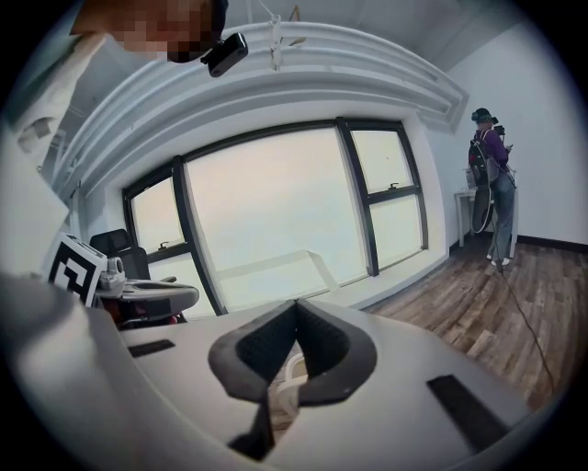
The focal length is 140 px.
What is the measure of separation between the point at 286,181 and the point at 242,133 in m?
0.646

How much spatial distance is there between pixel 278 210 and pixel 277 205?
0.144 feet

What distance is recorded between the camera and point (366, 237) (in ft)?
4.329

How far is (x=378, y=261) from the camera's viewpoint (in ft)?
4.319

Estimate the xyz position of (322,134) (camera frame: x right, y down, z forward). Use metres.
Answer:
(0.281, -1.012, 1.257)

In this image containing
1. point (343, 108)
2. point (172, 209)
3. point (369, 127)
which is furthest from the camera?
point (369, 127)

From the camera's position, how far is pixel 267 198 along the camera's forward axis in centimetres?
124.7

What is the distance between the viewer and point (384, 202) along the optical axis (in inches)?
53.80

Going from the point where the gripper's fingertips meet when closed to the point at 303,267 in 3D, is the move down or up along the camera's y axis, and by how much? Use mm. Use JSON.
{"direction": "down", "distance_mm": 298}

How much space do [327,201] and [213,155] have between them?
1.232 meters

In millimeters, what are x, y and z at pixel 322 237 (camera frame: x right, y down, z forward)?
(264, 61, 1331)

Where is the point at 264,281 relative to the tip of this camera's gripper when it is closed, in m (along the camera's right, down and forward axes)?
(-0.298, 0.434, 1.191)

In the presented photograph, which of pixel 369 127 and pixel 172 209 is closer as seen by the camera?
pixel 172 209

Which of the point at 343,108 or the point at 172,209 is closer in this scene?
the point at 343,108

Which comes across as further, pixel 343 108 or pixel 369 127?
pixel 369 127

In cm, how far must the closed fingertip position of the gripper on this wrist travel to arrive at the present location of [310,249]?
123.5

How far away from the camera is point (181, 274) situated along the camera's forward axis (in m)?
1.163

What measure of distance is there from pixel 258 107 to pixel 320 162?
2.442ft

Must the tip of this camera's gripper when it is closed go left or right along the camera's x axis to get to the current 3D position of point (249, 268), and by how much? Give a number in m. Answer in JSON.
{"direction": "left", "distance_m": 0.435}

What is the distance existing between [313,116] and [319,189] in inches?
28.74

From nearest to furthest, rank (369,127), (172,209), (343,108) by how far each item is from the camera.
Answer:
(343,108) < (172,209) < (369,127)

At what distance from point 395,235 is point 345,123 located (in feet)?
4.480

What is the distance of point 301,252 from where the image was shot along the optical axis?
1.318m

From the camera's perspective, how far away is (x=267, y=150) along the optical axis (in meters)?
1.213

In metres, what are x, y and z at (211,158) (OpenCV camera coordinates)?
(-0.825, -0.722, 1.153)

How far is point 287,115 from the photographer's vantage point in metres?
1.015

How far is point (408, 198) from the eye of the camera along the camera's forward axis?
1.409 metres
